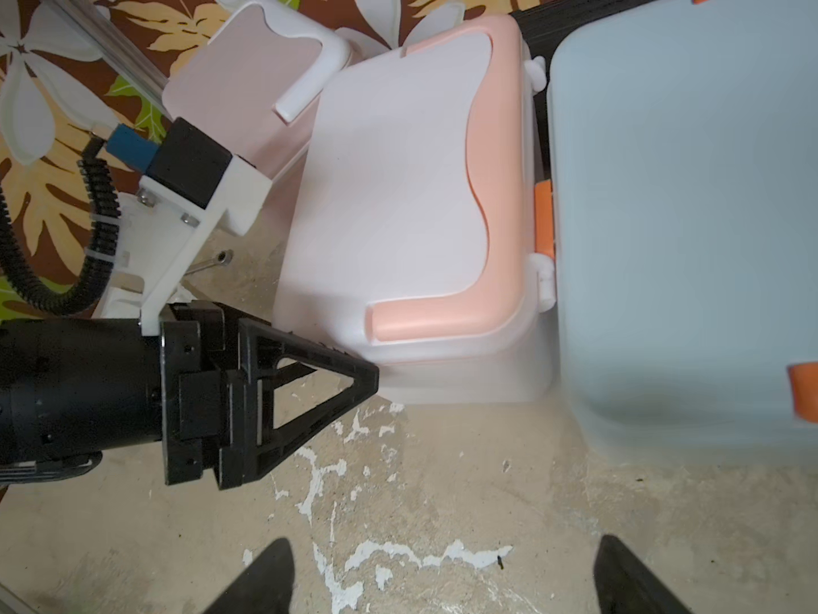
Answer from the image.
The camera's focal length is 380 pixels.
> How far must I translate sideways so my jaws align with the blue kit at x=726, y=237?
110 mm to the right
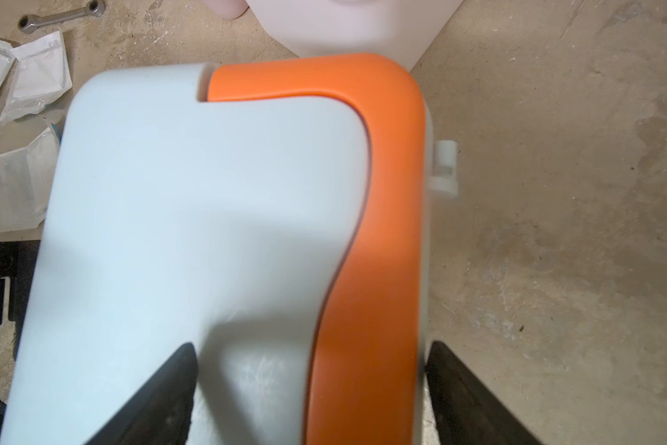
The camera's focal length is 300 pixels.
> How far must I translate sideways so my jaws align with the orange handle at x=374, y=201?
19 mm to the right
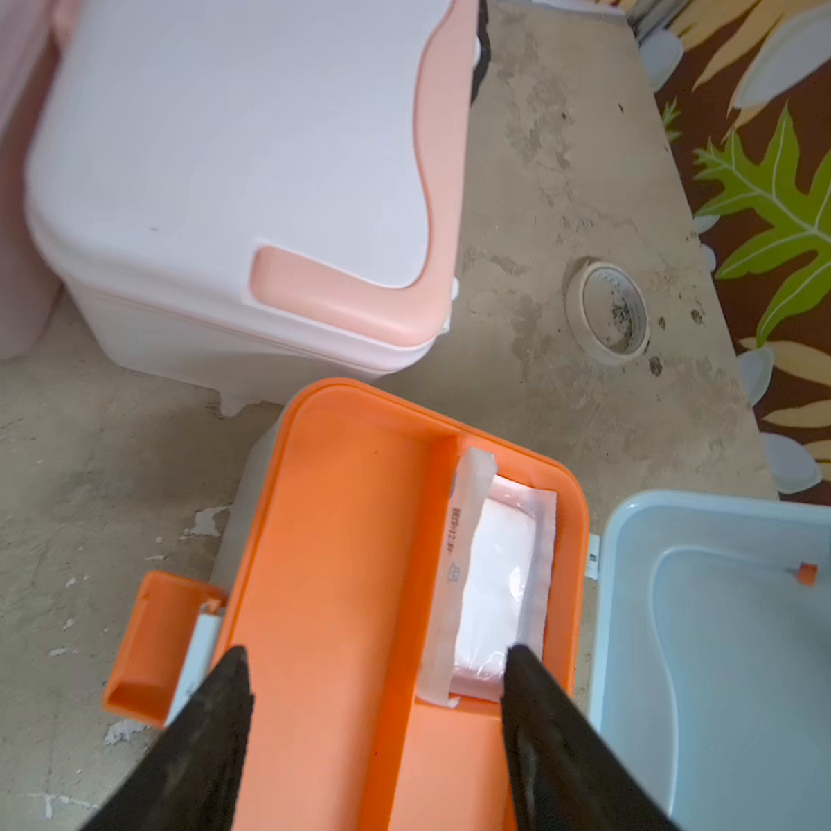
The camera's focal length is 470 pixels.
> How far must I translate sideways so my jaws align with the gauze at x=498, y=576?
58 mm to the right
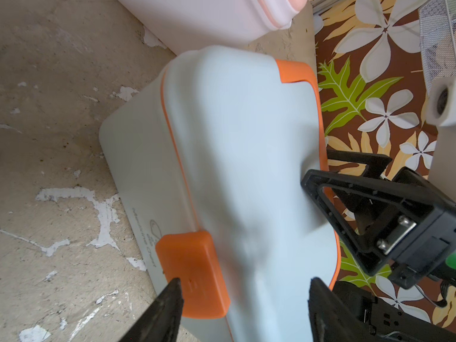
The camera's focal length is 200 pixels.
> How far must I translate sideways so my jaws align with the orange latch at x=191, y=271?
32 mm to the left
